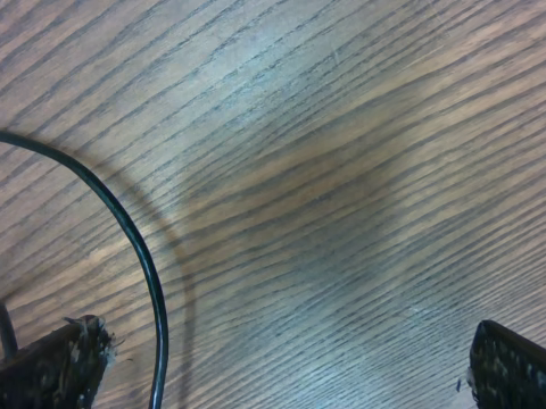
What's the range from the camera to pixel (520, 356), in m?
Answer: Approx. 0.074 m.
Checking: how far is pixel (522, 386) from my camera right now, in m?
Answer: Approx. 0.074 m.
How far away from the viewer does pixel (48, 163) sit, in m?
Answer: Approx. 0.179 m.
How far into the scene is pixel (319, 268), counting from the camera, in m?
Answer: Approx. 0.182 m.
